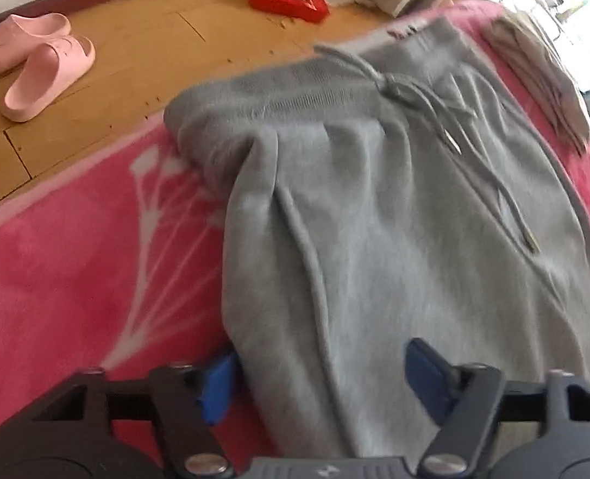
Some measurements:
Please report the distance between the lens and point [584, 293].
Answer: Estimated at 330 millimeters.
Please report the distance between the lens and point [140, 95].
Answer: Estimated at 753 millimeters.
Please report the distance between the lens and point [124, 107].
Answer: Estimated at 725 millimeters.
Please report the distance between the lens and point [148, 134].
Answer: Estimated at 193 millimeters.
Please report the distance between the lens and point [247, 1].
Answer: Estimated at 1023 millimeters.
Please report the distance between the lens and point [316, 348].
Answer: Estimated at 146 millimeters.
